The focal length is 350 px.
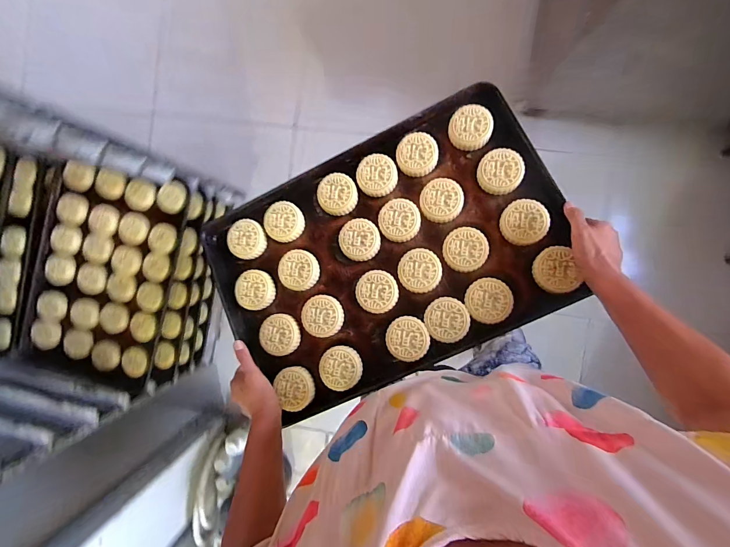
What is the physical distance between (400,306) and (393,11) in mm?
1505

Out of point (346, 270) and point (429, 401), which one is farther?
point (346, 270)

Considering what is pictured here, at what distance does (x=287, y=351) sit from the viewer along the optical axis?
611 millimetres

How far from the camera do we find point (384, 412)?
37.1cm

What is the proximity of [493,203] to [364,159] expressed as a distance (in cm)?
24.0

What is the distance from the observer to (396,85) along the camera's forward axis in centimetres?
143.3

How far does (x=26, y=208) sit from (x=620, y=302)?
1412 mm

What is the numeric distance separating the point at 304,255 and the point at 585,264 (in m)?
0.44

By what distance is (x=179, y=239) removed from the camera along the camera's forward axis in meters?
0.95

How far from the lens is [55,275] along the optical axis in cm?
97.0

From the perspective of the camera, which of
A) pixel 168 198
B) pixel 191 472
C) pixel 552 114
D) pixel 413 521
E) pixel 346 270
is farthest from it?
pixel 552 114

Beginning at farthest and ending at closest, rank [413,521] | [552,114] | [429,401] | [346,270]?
1. [552,114]
2. [346,270]
3. [429,401]
4. [413,521]

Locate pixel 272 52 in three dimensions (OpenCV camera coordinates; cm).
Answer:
(-36.8, -88.1, 138.8)

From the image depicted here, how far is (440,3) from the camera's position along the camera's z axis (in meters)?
1.48

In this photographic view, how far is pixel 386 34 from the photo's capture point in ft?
5.05

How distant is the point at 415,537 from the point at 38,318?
1.24m

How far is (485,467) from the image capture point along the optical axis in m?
0.26

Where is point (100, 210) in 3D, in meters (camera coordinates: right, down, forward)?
(-0.737, -0.176, 0.970)

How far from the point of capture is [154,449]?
3.627 feet

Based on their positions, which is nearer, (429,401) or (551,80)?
(429,401)

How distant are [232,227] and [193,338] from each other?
66.9 centimetres

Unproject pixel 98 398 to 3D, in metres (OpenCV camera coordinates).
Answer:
(-0.666, 0.312, 0.871)
